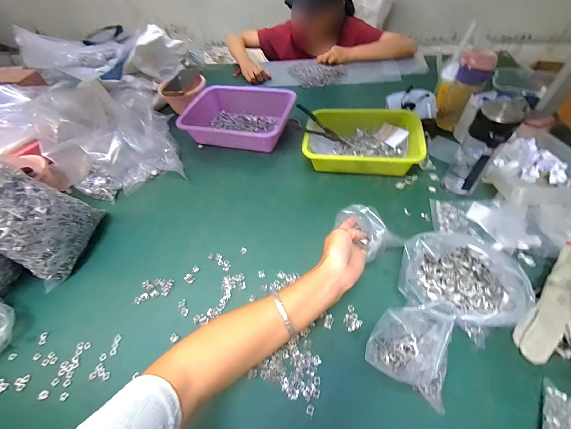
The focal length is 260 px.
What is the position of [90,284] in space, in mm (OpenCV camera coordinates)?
(-392, 140, 516)

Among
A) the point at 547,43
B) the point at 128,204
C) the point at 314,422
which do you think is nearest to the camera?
the point at 314,422

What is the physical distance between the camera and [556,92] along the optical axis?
58.7 cm

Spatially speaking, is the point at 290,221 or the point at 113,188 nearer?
the point at 290,221

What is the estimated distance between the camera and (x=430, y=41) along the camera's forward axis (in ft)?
5.30

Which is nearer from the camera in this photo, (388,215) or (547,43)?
(388,215)

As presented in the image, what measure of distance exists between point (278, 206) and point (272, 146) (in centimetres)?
17.1

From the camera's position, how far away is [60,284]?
0.52 metres

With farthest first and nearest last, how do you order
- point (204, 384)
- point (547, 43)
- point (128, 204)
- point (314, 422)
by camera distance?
point (547, 43), point (128, 204), point (314, 422), point (204, 384)

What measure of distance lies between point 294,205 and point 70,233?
46.2cm

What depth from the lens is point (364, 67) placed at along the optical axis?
0.94 metres

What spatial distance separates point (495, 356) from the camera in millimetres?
373

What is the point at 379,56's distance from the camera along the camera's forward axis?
3.098ft

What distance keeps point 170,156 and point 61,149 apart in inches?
9.13

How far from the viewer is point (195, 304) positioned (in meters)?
0.47

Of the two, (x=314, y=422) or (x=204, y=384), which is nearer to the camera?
(x=204, y=384)

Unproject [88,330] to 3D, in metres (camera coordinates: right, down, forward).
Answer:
(-0.351, 0.205, 0.456)

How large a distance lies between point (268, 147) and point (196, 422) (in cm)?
57.1

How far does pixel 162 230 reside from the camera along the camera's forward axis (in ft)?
1.93

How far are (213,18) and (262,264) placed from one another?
1972 millimetres

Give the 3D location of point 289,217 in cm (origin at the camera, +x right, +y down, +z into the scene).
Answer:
(1.0, 0.6, 59.7)

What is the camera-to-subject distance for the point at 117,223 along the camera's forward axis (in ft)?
1.99

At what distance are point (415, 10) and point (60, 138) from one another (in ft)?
6.22
